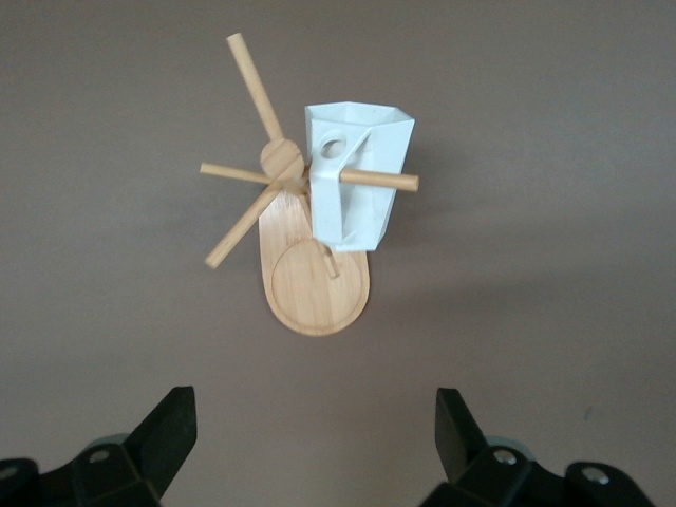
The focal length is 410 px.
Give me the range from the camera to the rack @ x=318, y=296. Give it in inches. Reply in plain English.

Relative to the camera, the rack @ x=318, y=296 sits at a depth of 21.2 inches.

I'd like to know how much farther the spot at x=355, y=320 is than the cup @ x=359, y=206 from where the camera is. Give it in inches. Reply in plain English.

From the viewpoint, the spot at x=355, y=320 is farther than the cup @ x=359, y=206 by approximately 10.3 inches.

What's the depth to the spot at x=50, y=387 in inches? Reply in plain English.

Seen from the camera, the spot at x=50, y=387 lies at a depth of 21.7 inches.

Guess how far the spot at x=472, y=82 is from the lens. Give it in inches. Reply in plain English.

The distance from the camera to the spot at x=472, y=82 is 20.9 inches.

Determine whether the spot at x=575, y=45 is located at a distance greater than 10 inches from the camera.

Yep.

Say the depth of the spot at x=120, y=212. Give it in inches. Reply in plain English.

The spot at x=120, y=212 sits 21.0 inches from the camera.

